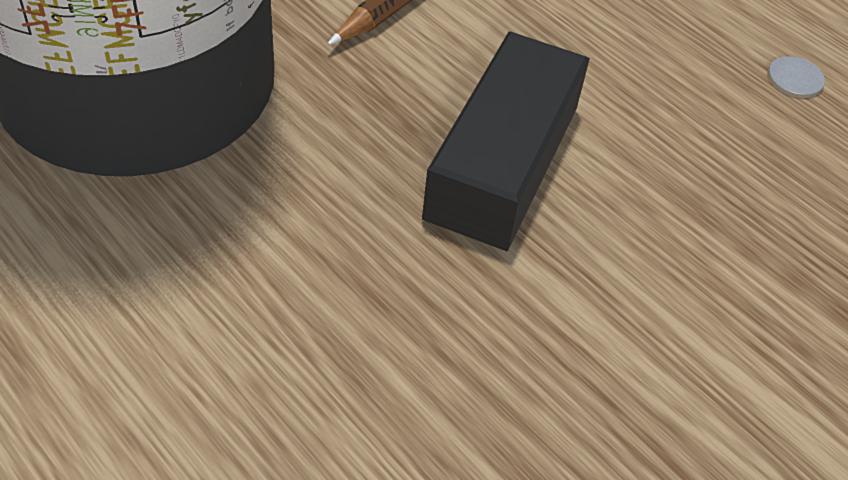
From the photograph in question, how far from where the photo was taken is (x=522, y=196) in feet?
0.918

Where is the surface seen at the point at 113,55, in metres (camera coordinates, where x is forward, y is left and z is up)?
(0.266, 0.081, 0.048)

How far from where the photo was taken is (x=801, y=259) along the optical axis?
0.987 feet

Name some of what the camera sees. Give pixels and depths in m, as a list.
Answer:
- coin [796,77]: 0.348 m

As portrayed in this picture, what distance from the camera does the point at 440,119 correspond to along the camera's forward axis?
12.85 inches

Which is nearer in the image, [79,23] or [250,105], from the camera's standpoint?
[79,23]

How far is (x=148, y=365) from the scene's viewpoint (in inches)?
10.37

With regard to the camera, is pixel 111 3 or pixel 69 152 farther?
pixel 69 152

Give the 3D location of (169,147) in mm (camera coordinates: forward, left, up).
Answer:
(298, 74, 27)

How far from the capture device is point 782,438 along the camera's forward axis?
263 mm

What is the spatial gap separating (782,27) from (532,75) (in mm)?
117

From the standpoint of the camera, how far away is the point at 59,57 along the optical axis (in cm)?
26.6

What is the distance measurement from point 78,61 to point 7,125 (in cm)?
5.2

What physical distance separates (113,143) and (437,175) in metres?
0.093

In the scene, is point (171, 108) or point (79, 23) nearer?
point (79, 23)

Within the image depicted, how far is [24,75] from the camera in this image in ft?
0.905

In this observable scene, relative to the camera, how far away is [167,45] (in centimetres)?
27.0

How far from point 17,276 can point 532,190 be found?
145mm
